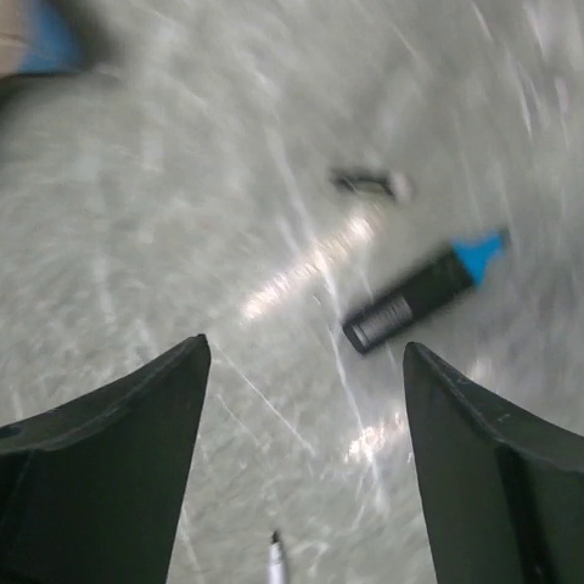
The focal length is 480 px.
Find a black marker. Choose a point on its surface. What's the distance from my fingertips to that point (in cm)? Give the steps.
Where the fingertips would meet: pixel (306, 351), depth ≈ 14.9 cm
Black marker: pixel (455, 270), depth ≈ 24.1 cm
Ahead = object depth - fingertip depth = 24.1 - 14.9 = 9.2 cm
Right of the fingertips ≈ 7.1 cm
Down from the fingertips ≈ -3.0 cm
Straight-line distance = √(ahead² + right² + down²) = √(9.2² + 7.1² + (-3.0)²) = 12.0 cm
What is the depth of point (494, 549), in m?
0.072
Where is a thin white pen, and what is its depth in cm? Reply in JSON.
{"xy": [274, 566], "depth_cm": 29.4}
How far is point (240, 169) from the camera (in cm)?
27.7
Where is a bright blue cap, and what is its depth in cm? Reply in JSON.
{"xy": [477, 252], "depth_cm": 24.0}
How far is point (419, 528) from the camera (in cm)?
27.6
